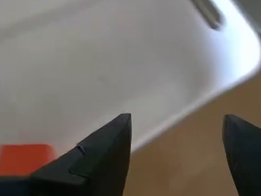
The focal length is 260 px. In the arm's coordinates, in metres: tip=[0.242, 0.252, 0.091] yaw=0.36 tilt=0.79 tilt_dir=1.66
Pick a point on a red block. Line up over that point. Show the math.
Red block: at (25, 157)
Going straight down, the gripper lands at: (138, 156)
Offset right in the picture ≈ -0.074 m
Offset up in the picture ≈ -0.006 m
Picture right, in the arm's axes = (cos(yaw), sin(yaw)) = (cos(0.36), sin(0.36)) = (0.936, 0.352)
Picture up, in the arm's axes = (-sin(yaw), cos(yaw)) = (-0.352, 0.936)
Move = offset right × picture right + offset up × picture up = -0.074 × (0.936, 0.352) + (-0.006) × (-0.352, 0.936) = (-0.067, -0.032) m
New position = tip + move = (0.242, 0.252) + (-0.067, -0.032) = (0.175, 0.220) m
Distance to move = √((-0.067)² + (-0.032)²) = 0.074 m
Lined up before the move (within 0.02 m)? 0.074 ≥ 0.02, so no
